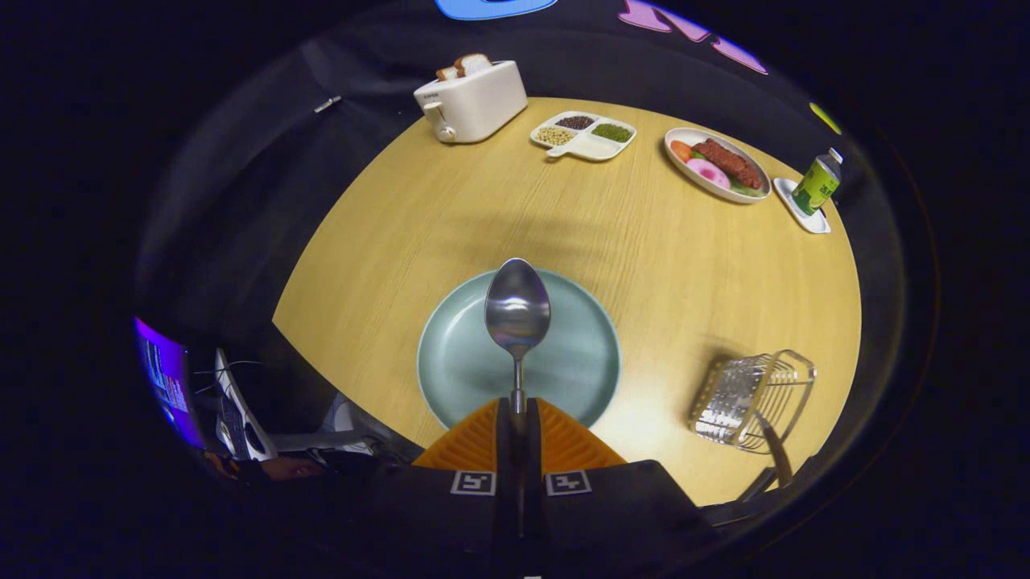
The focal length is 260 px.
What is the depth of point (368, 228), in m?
0.394
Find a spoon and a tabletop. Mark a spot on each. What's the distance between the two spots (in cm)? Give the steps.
Spoon: at (518, 310), depth ≈ 15.5 cm
Tabletop: at (644, 241), depth ≈ 28.8 cm
Offset across the image ≈ 17.4 cm
Depth offset = 28.8 - 15.5 = 13.3 cm
Total distance = sqrt(offset across the image^2 + depth offset^2) = sqrt(17.4^2 + 13.3^2) = 21.9 cm
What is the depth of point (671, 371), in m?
0.234
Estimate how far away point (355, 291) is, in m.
0.346
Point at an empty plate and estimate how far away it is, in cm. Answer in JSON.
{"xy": [458, 361], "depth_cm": 27.1}
